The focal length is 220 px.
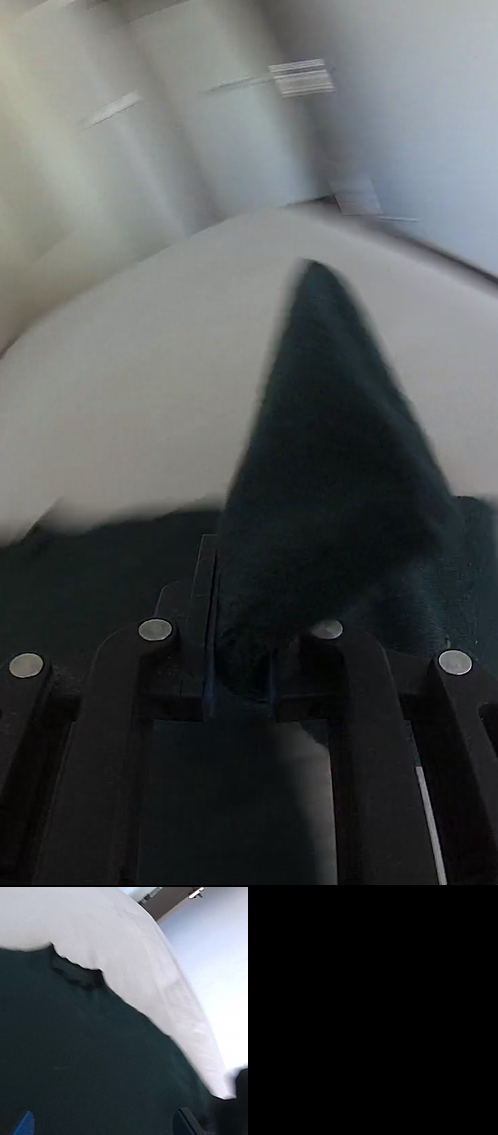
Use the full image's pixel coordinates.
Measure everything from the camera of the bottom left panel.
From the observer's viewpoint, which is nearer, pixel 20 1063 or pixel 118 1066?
pixel 20 1063

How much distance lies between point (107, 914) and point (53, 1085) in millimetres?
588

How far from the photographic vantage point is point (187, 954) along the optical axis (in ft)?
6.395

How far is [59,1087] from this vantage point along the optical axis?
19.0 cm

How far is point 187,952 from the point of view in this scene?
194.8cm

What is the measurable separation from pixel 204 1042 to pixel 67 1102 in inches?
17.81

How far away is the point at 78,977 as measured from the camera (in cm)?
30.8

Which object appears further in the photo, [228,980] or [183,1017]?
[228,980]

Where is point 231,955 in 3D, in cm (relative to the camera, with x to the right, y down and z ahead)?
(90.1, -49.8, 162.5)

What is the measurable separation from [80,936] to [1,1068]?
1.057ft

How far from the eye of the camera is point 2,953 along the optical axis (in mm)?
232

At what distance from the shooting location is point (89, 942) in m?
0.419

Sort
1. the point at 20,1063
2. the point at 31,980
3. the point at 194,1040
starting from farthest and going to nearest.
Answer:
1. the point at 194,1040
2. the point at 31,980
3. the point at 20,1063

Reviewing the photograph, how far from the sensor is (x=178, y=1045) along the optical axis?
0.409 meters

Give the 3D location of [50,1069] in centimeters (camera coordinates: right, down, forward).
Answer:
(-7.1, 5.6, 19.6)

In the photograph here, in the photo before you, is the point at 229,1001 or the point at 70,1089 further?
the point at 229,1001

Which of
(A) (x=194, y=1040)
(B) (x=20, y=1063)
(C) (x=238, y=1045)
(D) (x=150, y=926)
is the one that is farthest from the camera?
(C) (x=238, y=1045)

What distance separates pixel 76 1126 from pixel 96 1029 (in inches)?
5.07

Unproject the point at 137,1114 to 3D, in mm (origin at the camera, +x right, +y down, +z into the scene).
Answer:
(18, 121, 235)

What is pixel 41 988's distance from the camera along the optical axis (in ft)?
0.806

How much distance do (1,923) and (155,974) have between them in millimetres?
404

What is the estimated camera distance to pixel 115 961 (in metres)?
0.449

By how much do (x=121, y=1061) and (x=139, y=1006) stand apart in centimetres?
15.6
